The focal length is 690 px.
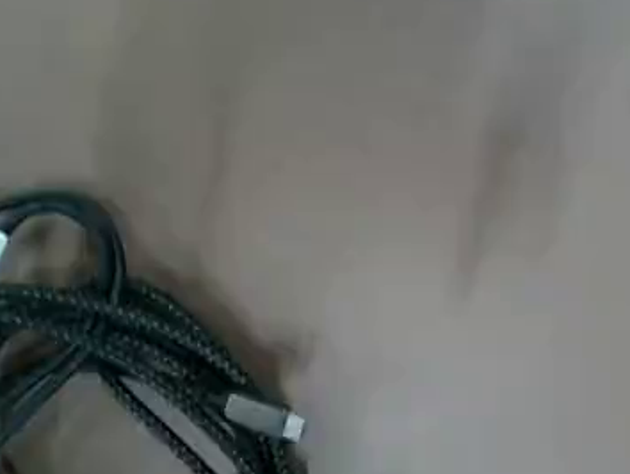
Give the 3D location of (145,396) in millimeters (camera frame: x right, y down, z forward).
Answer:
(-59, 56, 242)

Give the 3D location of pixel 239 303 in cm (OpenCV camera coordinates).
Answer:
(-2.5, 2.3, 23.5)

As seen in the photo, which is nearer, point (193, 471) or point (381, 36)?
point (381, 36)

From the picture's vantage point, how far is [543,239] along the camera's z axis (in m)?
0.220

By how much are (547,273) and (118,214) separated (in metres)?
0.143

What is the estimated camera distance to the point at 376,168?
0.223 meters

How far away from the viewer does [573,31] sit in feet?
0.689

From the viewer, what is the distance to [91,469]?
250mm

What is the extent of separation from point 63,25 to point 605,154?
6.94 inches

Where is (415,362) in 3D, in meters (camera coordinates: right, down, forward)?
(0.034, 0.043, 0.231)

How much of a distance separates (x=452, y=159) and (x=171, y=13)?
3.91 inches

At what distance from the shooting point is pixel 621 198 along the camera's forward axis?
21.5cm

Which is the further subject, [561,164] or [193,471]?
[193,471]

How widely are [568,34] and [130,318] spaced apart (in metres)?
0.163

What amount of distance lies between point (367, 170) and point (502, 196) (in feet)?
0.145

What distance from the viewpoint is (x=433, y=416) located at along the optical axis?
0.232 metres

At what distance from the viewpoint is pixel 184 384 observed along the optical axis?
22.4 cm

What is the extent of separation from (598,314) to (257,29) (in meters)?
0.143

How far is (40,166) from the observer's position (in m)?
0.236

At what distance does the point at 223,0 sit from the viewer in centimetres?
22.1
